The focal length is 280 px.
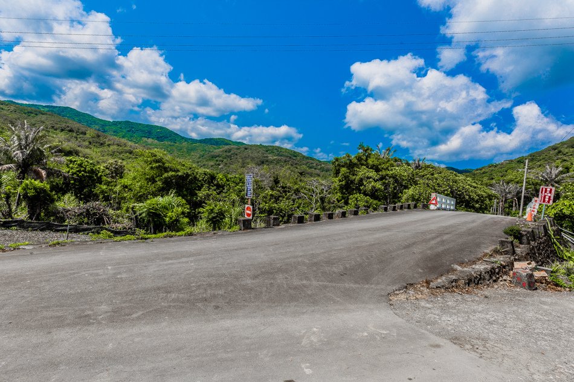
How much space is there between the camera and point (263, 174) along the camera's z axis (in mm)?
26891

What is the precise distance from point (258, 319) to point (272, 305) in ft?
1.73

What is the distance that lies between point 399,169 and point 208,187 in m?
17.3

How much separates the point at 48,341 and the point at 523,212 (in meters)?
54.1

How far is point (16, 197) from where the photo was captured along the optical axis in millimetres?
12891

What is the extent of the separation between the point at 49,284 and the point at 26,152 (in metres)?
14.1

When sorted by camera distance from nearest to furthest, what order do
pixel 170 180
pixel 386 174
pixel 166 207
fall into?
1. pixel 166 207
2. pixel 170 180
3. pixel 386 174

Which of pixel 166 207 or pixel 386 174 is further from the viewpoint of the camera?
pixel 386 174

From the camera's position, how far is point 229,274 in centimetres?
561

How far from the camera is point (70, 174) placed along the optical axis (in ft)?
59.3

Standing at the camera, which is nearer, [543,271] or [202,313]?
[202,313]

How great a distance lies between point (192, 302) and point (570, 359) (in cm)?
527

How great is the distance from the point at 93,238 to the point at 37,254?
191cm

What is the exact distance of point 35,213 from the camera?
42.3ft

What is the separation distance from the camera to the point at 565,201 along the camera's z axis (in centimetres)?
1441

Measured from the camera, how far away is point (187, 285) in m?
4.96

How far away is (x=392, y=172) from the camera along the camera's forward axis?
24812mm

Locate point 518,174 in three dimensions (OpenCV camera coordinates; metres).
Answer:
(42.10, -3.07, 50.19)

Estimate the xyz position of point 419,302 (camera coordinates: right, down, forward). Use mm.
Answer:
(2502, 2118, 5234)

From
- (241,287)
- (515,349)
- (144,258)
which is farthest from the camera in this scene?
(144,258)

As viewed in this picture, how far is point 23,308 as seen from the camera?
3908 millimetres

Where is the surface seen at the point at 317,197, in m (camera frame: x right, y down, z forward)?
(2.53, 0.55, 22.92)
